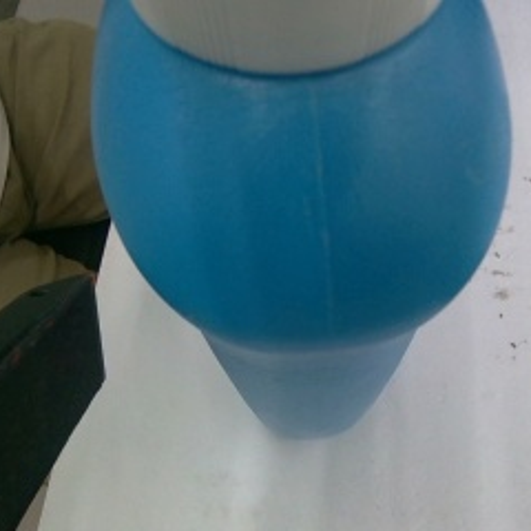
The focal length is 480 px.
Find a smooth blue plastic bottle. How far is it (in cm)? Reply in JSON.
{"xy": [304, 189], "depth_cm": 4.5}
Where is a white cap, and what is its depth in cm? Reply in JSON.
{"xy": [257, 36], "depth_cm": 3.8}
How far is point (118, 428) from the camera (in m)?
0.200
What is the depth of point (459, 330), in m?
0.209
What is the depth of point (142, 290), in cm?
22.4
